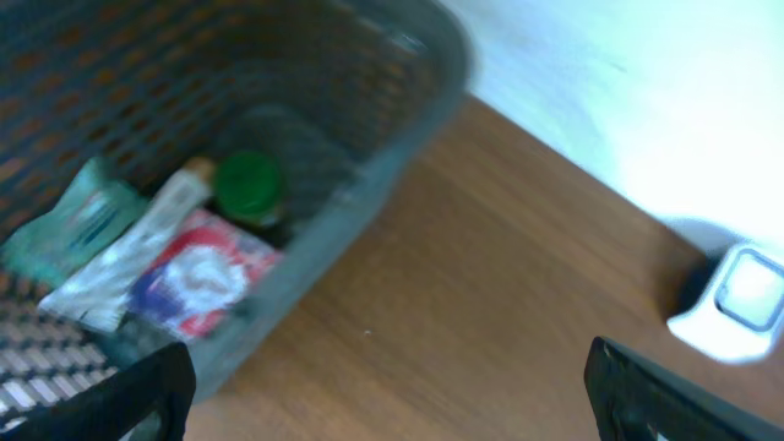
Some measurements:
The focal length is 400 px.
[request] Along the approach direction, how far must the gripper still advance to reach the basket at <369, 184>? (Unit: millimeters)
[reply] 163 millimeters
